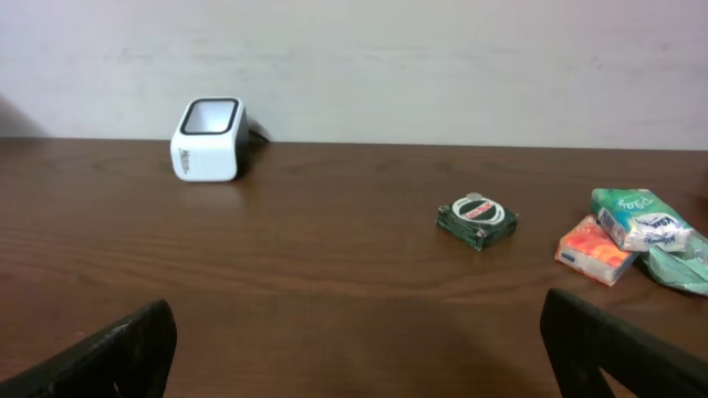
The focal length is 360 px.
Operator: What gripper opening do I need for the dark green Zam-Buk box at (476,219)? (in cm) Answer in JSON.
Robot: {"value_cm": 7.0}
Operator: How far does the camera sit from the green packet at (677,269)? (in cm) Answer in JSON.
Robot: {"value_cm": 31.6}
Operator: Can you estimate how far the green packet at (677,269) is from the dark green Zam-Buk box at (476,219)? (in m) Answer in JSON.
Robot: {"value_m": 0.175}
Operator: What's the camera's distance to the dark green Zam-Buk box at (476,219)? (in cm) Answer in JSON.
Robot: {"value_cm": 38.4}
